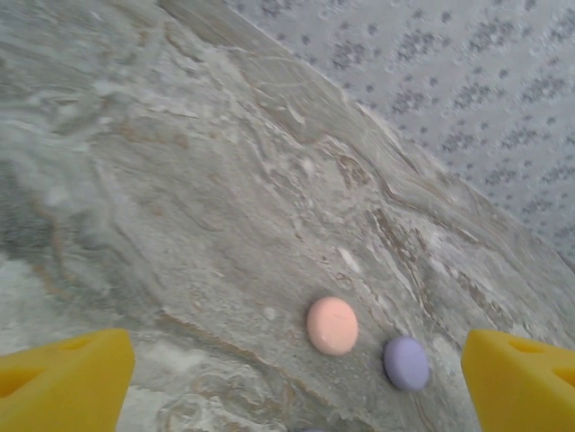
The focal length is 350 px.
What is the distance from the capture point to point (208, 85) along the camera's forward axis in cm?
35.9

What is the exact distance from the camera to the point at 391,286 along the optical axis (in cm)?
38.7

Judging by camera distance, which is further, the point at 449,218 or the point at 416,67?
the point at 449,218

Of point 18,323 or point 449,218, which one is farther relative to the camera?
point 449,218

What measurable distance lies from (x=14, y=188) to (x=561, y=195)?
0.771m

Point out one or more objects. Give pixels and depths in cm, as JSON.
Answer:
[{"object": "pale pink disc", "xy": [332, 325], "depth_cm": 29.7}, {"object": "lavender disc", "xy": [406, 363], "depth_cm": 32.7}]

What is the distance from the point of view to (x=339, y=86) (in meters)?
0.503

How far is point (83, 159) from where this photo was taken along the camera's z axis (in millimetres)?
257

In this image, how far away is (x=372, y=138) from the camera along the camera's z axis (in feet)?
1.611

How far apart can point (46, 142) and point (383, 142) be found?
1.313 feet

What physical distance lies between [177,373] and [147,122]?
0.202 meters

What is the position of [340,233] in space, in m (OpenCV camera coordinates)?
(0.051, 0.018, 0.376)

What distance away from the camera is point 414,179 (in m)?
0.509

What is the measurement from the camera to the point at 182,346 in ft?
0.799

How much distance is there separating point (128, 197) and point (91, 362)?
0.684 feet

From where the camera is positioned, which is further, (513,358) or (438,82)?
(438,82)

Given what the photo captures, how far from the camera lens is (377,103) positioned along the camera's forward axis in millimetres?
533

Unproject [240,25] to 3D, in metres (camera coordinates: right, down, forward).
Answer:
(-0.063, -0.234, 0.430)
